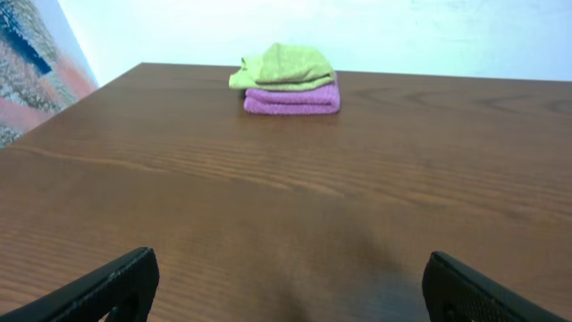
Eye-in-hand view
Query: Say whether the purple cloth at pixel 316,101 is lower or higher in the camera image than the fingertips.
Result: higher
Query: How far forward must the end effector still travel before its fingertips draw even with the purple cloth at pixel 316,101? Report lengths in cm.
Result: 36.6 cm
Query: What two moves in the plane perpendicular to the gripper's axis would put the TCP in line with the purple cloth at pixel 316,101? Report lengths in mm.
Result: right: 44 mm, down: 40 mm
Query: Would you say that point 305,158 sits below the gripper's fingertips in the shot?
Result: no
